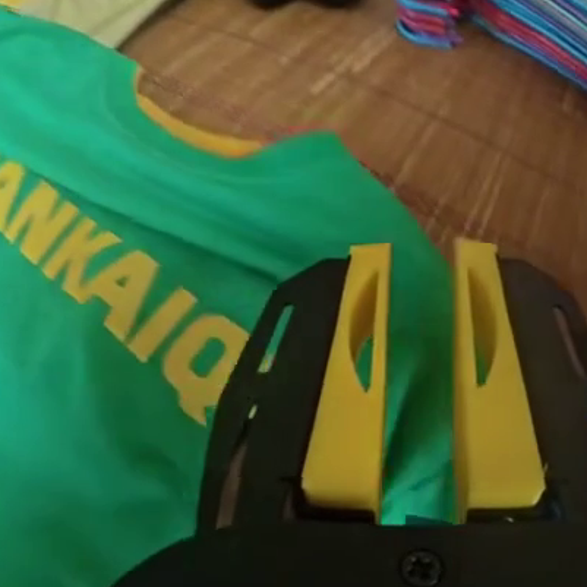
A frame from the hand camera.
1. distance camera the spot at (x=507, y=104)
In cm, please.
35.6 cm
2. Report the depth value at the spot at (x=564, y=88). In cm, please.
36.9 cm
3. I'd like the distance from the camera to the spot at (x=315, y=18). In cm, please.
42.5 cm
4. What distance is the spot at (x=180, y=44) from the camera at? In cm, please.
41.5 cm
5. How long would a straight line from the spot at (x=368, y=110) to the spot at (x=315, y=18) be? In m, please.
0.179 m
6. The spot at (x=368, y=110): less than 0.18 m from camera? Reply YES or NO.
NO
